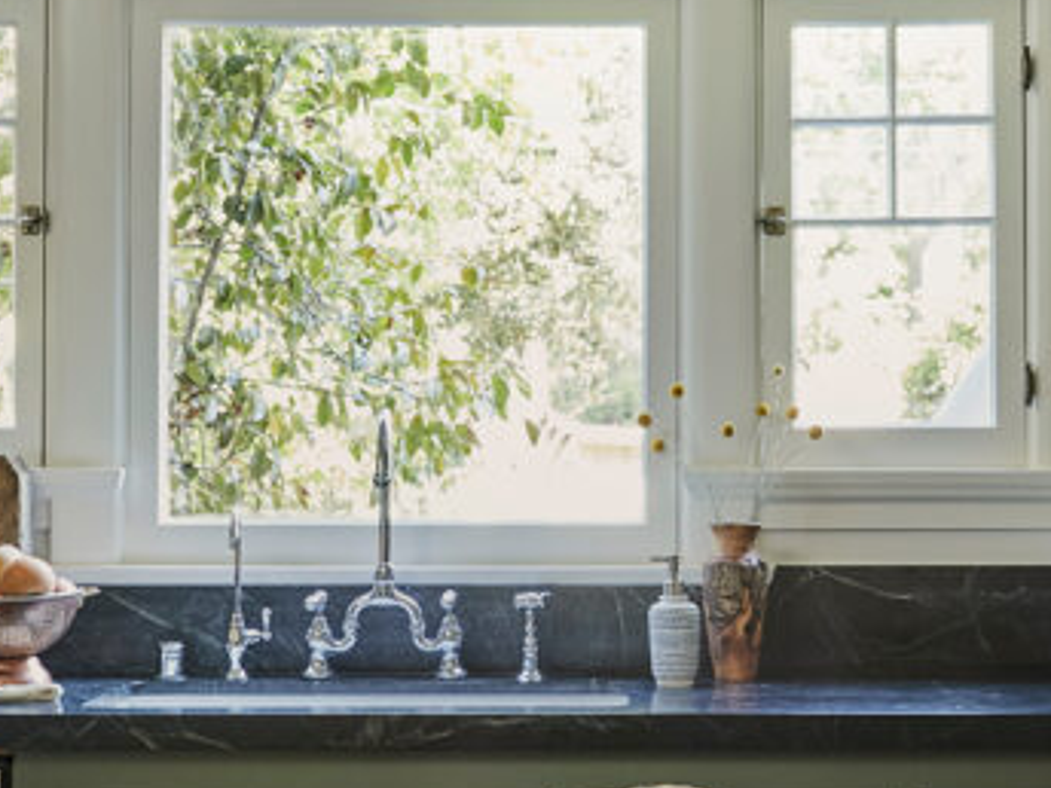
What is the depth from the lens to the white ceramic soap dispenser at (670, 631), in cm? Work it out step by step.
Edge pixels: (675, 556), (674, 690)
Actual span parallel to the image plane ≈ 22.1 cm
Apparent span = √((675 − 674)² + (690 − 556)²) = 134 px
Focal length ≈ 2460 px
Depth = focal length × actual span ÷ apparent span = 2460 × 22.1 ÷ 134 = 405.7 cm
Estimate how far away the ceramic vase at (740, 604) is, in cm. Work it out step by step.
Edge pixels: (739, 523), (731, 685)
Actual span parallel to the image plane ≈ 27.3 cm
Apparent span = √((739 − 731)² + (685 − 523)²) = 162 px
Depth = focal length × actual span ÷ apparent span = 2460 × 27.3 ÷ 162 = 414.6 cm
